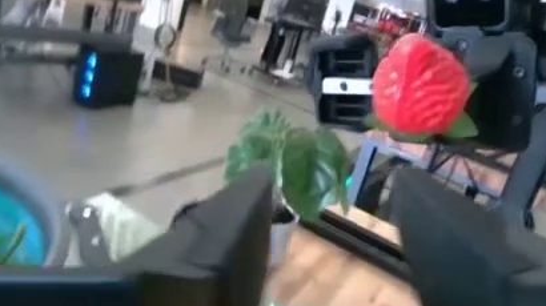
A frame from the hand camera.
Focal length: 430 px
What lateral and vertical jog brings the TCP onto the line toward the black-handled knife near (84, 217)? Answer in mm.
187 millimeters to the left and 148 millimeters down.

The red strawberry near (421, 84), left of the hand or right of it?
Right.

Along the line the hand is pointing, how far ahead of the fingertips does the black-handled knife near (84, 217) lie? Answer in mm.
210 millimeters.

